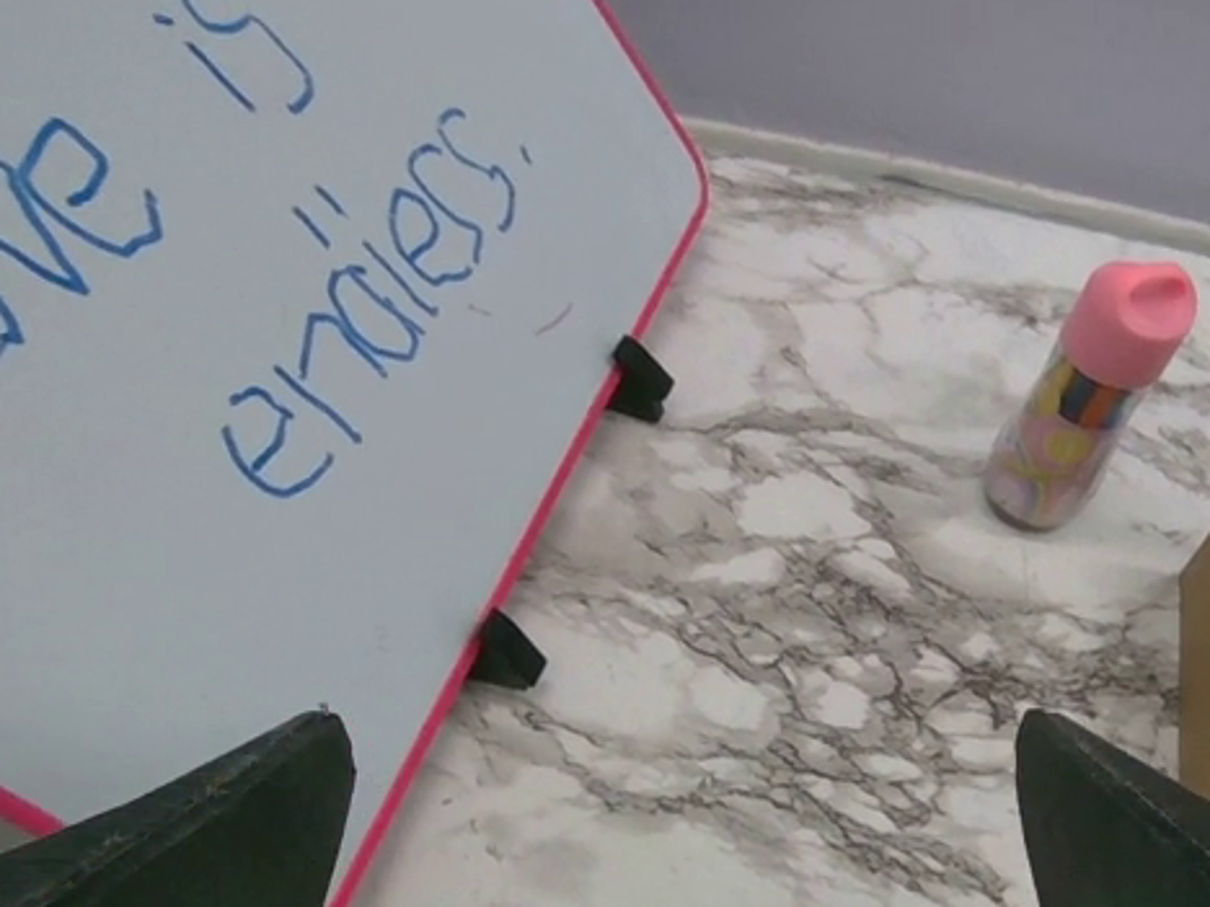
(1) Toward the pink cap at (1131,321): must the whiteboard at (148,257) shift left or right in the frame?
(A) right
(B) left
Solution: (A)
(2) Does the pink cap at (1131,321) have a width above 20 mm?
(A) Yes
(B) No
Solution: (A)
